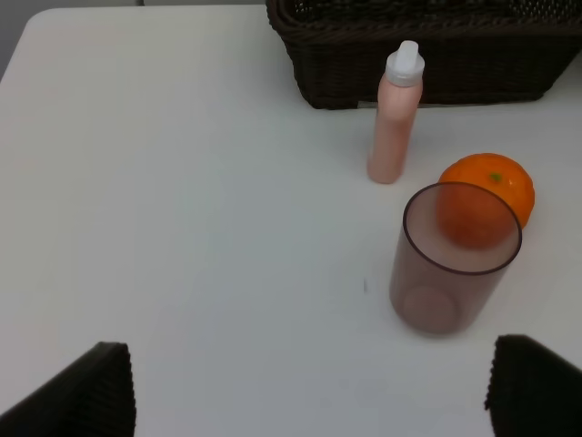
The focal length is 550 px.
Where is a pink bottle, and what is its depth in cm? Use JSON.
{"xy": [401, 82], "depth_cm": 41.1}
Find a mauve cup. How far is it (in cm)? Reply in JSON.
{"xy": [459, 241], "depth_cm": 37.9}
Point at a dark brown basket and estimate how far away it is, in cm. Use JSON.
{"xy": [487, 50], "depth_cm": 47.6}
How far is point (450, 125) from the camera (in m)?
0.530
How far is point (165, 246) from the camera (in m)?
0.449
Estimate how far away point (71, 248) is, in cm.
44.6
